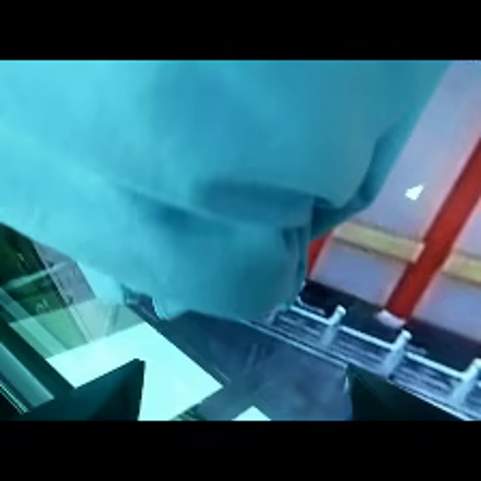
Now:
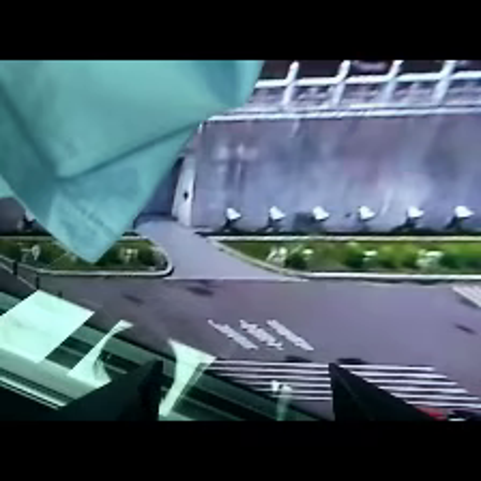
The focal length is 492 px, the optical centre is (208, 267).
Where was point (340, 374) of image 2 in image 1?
on the gripper
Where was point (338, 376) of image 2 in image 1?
on the gripper
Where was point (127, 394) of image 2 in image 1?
on the gripper
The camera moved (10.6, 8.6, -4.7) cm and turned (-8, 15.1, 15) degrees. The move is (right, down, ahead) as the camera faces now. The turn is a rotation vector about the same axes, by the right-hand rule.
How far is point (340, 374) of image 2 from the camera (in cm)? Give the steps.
In image 1: it moves with the camera, so can't triangulate
Depth by eye ≈ 15.0 cm
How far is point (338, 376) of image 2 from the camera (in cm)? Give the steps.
In image 1: it moves with the camera, so can't triangulate
Depth by eye ≈ 14.9 cm
